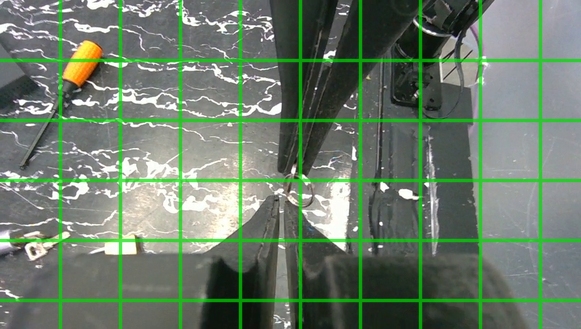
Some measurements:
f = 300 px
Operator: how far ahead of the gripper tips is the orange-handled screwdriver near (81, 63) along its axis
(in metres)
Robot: 0.269
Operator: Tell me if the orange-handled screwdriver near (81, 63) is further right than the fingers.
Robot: nope
